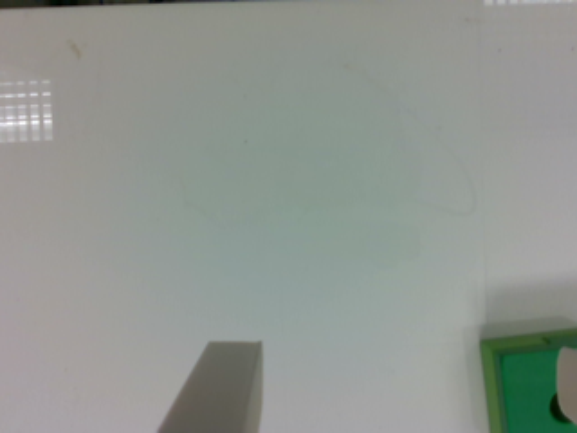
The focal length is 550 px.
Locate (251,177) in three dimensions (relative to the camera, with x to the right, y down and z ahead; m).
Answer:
(-0.021, -0.020, 0.300)

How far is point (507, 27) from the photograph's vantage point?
0.979 feet

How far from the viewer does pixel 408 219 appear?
0.30 m

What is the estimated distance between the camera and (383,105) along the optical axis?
0.30 metres

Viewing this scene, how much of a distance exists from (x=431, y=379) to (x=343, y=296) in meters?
0.07

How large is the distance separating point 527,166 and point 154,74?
0.679ft

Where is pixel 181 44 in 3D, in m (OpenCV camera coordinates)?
(-0.058, -0.092, 0.298)

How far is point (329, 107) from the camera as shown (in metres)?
0.30

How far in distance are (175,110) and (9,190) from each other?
0.324 ft

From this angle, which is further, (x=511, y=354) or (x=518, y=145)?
(x=518, y=145)

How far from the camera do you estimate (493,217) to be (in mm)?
302

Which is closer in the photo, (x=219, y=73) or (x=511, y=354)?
(x=511, y=354)

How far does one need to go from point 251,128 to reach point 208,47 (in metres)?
0.05

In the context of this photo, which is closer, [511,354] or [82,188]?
[511,354]

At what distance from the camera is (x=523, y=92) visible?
299mm

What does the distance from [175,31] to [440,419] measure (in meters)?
0.25

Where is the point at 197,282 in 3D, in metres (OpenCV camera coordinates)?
(-0.050, 0.037, 0.302)

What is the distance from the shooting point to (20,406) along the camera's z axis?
30.3cm

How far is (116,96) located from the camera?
0.30m

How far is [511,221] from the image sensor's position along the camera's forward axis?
30.2 centimetres

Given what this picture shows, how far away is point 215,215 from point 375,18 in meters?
0.14
